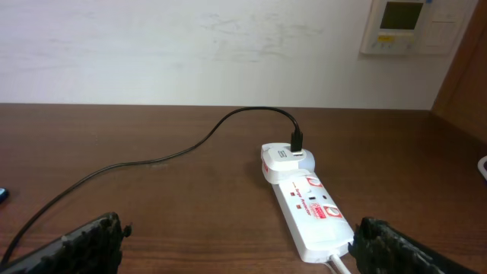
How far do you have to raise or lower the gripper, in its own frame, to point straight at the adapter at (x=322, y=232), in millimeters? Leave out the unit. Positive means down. 137
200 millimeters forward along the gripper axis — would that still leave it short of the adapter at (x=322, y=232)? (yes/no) No
